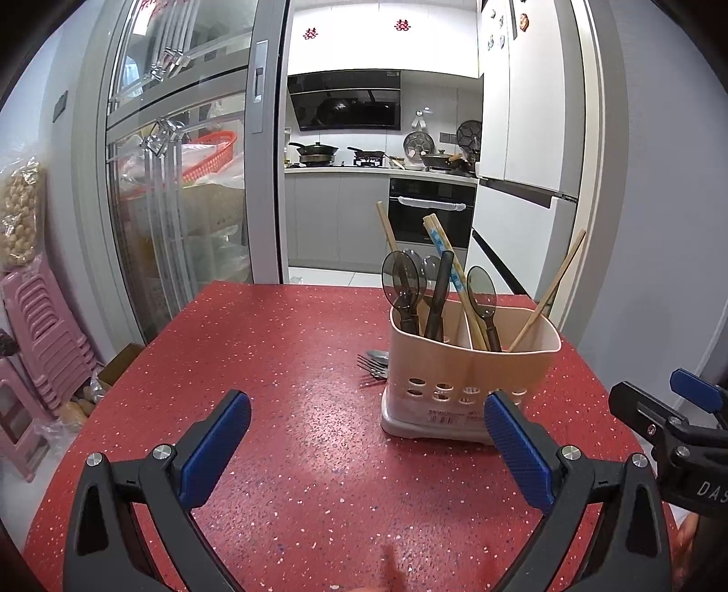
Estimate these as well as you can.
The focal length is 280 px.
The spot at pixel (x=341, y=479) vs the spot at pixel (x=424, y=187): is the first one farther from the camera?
nope
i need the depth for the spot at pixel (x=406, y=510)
8.1 inches
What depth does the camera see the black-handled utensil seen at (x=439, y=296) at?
10.5 inches
